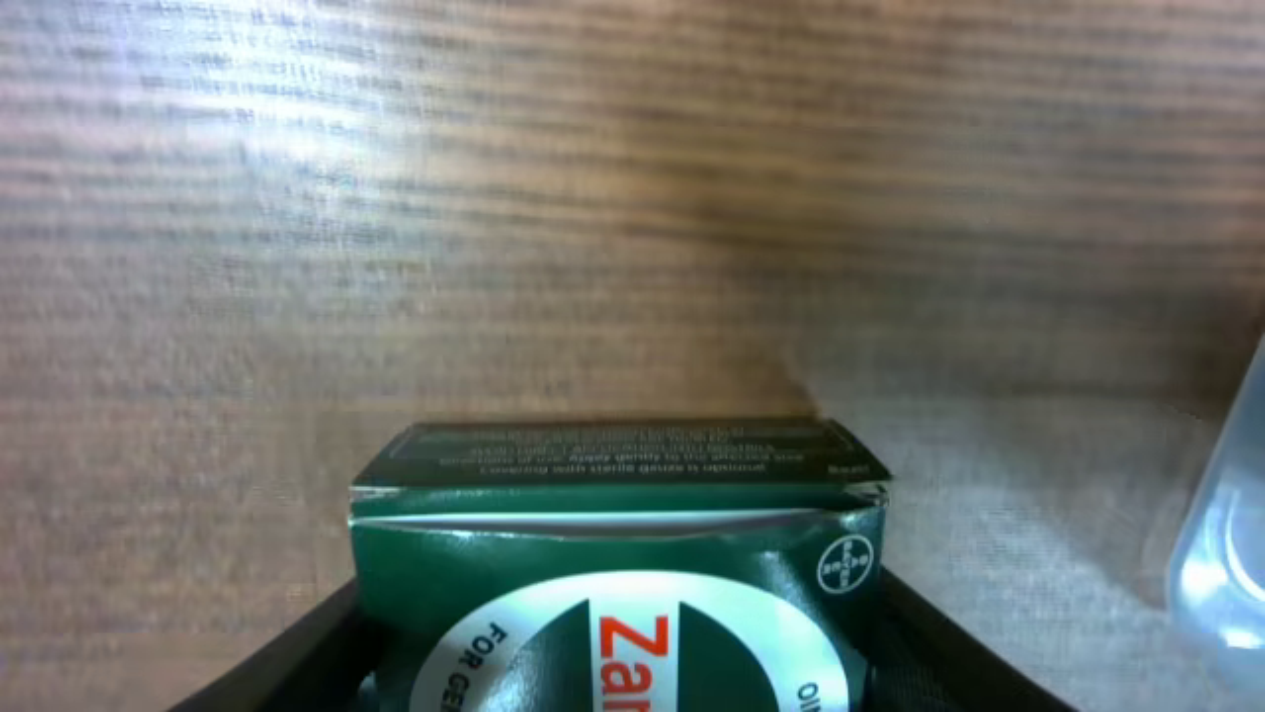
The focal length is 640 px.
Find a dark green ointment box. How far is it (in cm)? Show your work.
Pixel: (613, 566)
Endpoints: (356, 565), (878, 565)
Span in pixels = 878 - 356 = 522 px
Physical span ≈ 6.0 cm
Distance from the camera = focal length · physical span / span in pixels = 640 · 6.0 / 522 = 7.4 cm
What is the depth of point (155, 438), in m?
0.092
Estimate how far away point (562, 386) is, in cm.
9.3
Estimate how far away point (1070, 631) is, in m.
0.111
